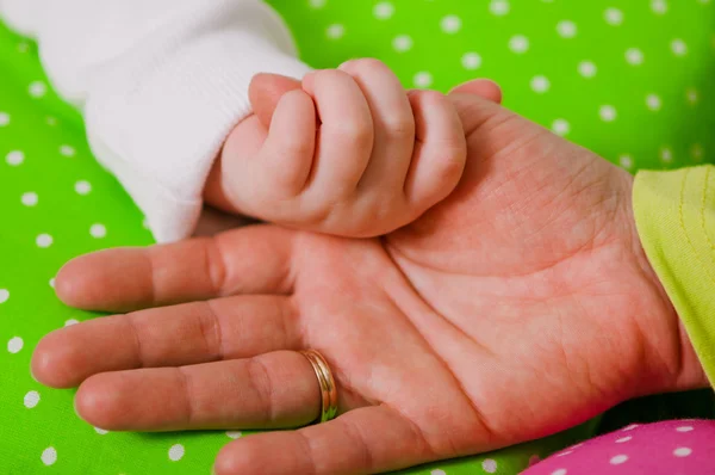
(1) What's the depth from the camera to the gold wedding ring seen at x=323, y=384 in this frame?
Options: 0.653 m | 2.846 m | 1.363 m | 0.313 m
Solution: 0.313 m
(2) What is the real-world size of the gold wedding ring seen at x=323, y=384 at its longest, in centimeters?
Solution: 2.0 cm
